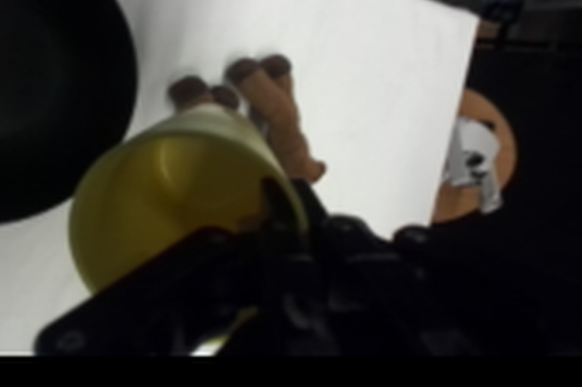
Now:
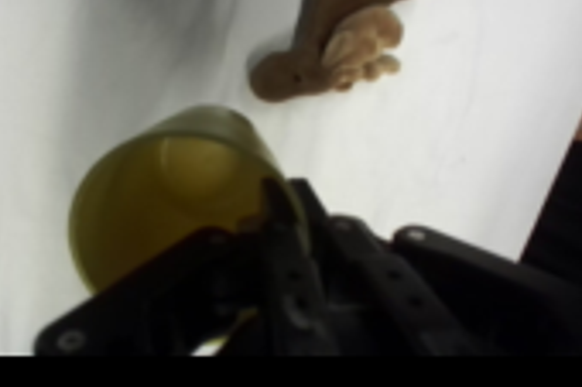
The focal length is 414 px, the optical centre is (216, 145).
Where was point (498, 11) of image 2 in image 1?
[360, 172]
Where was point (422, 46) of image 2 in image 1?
hidden
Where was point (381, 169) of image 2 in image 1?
hidden
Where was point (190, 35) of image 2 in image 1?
hidden
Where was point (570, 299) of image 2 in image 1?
on the gripper
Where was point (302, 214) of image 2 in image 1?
on the gripper
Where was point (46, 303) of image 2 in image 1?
out of view
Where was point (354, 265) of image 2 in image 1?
on the gripper
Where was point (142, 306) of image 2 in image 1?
on the gripper
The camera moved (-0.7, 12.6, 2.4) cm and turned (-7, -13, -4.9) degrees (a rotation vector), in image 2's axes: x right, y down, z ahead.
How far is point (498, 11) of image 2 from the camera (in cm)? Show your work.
Same point in image 1: (360, 172)
Lens distortion: small
With the camera's turn undone = (360, 172) rotated by (7, 13, 4.9) degrees = (475, 139)
Disparity in y = 139 − 11 = 128 px
Pixels from centre = 139 − 145 = -6 px
Depth = (focal length × move down − pixels from centre × move ahead) / disparity = (414 × 12.6 − (-6) × 2.4) / 128 = (5216.4 − (-14.4)) / 128 = 5230.8 / 128 = 40.9 cm
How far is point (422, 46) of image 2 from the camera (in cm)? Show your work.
Same point in image 1: hidden, so can't triangulate
Depth ≈ 39.7 cm
